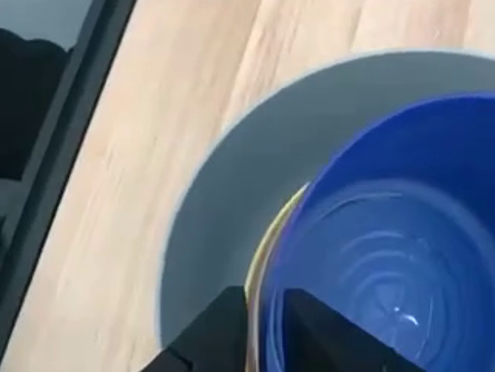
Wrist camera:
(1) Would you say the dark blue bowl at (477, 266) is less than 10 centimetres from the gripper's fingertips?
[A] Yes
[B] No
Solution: [A]
